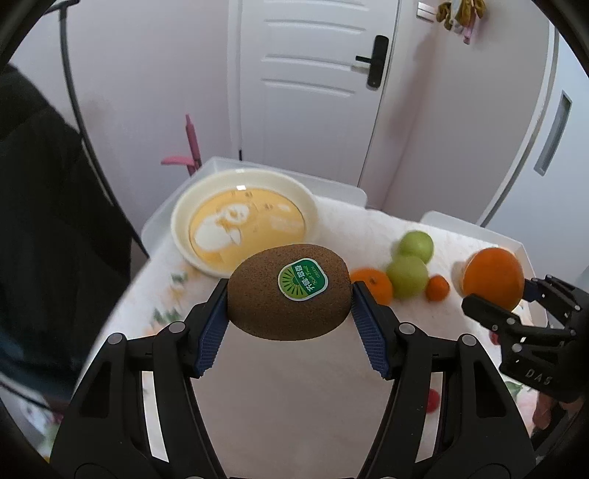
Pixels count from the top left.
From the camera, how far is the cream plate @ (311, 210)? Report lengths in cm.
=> about 30.7 centimetres
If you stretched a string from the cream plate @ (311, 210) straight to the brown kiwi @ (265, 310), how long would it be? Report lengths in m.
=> about 0.234 metres
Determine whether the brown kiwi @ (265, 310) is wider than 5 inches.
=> no
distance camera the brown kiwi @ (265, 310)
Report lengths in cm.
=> about 8.2 centimetres
